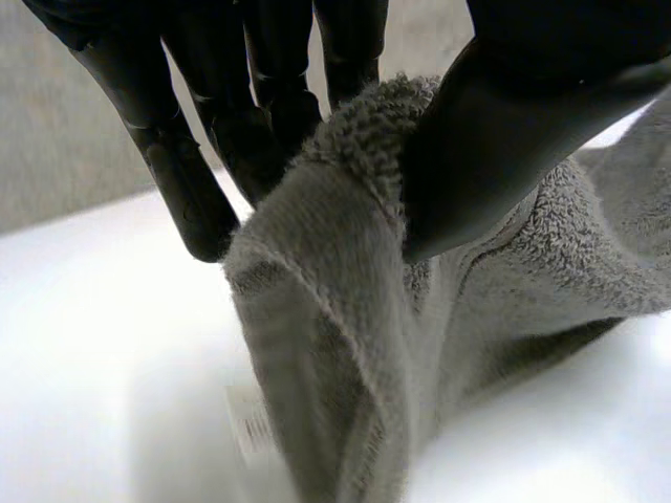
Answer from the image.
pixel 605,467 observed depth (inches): 11.3
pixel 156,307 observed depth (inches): 16.8
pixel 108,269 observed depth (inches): 19.4
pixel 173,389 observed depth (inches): 13.4
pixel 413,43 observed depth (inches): 30.8
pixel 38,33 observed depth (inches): 20.5
